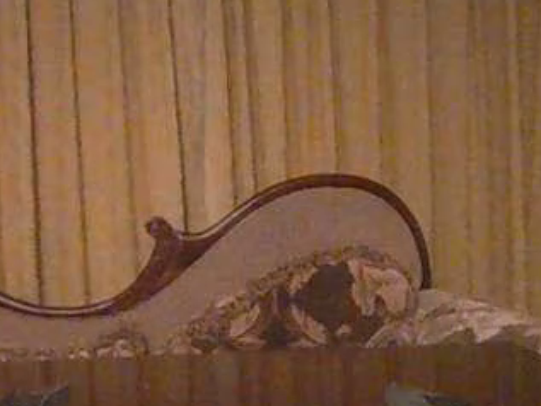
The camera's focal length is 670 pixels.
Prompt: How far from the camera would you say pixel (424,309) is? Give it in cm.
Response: 176.7 cm

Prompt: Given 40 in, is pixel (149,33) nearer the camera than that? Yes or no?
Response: No

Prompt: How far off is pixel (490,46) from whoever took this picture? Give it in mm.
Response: 2669 mm

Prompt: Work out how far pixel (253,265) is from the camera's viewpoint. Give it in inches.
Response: 75.9 in

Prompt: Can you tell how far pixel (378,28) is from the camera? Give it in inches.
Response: 103.4 in

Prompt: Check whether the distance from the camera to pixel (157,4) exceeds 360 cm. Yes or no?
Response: No

